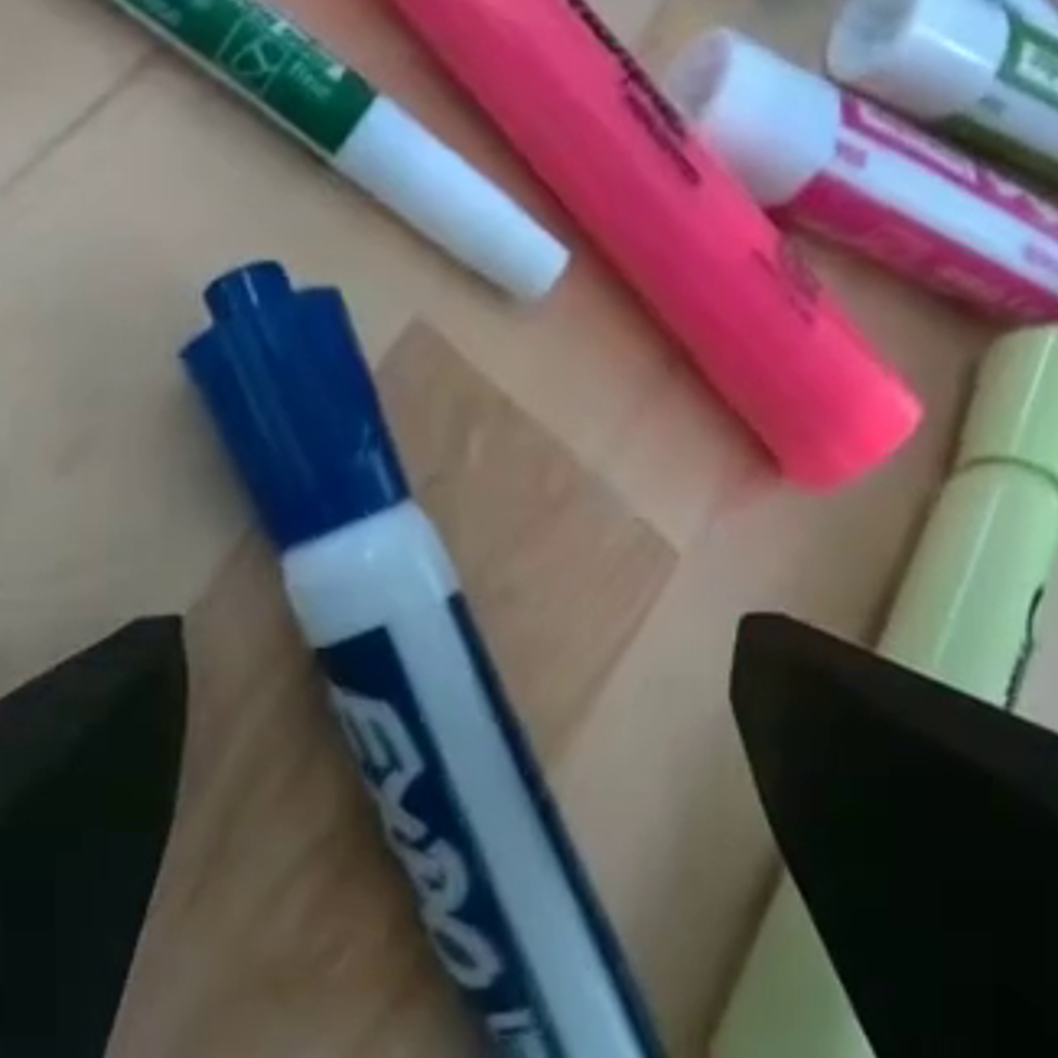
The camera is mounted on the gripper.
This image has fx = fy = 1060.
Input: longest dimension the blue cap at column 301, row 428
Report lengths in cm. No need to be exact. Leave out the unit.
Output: 3
